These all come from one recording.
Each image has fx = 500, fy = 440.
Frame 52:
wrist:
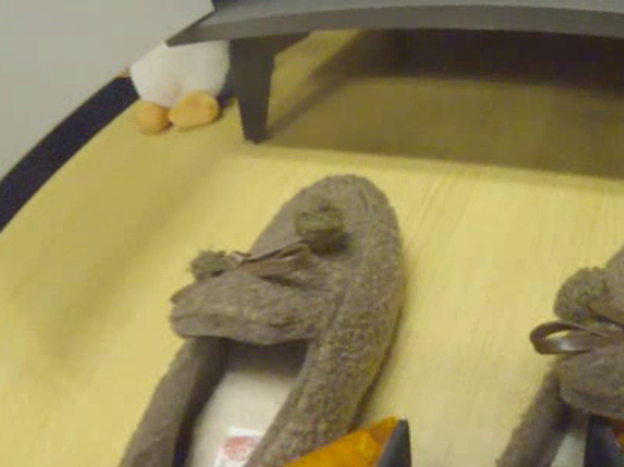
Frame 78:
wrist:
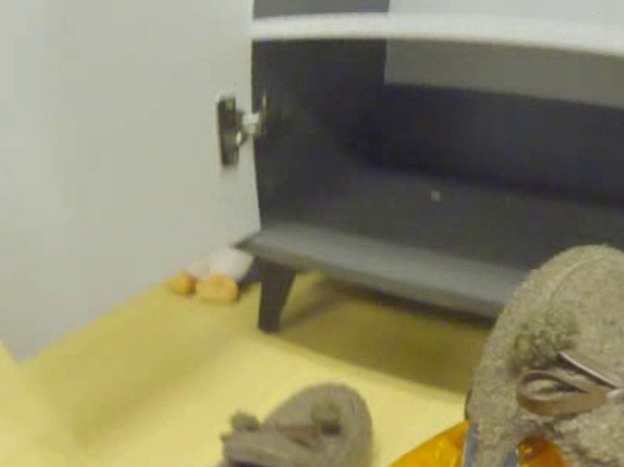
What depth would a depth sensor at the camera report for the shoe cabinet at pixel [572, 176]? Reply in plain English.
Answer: The scene depth at the shoe cabinet at pixel [572, 176] is 19.4 inches.
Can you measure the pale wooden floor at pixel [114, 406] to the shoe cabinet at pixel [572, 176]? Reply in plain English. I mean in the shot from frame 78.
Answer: The actual distance between the pale wooden floor at pixel [114, 406] and the shoe cabinet at pixel [572, 176] is close to 21.5 inches.
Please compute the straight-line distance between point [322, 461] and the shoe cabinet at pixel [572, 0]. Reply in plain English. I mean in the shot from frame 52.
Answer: The Euclidean distance from point [322, 461] to the shoe cabinet at pixel [572, 0] measures 8.8 inches.
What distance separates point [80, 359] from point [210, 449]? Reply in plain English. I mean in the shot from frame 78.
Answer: The distance from point [80, 359] to point [210, 449] is 7.9 inches.
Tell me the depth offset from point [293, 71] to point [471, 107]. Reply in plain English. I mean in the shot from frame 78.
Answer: Point [471, 107] is more remote from the camera than point [293, 71] by 3.7 inches.
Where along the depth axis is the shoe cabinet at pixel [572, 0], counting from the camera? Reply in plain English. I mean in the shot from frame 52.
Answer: The estimated depth of the shoe cabinet at pixel [572, 0] from the camera is 6.7 inches.
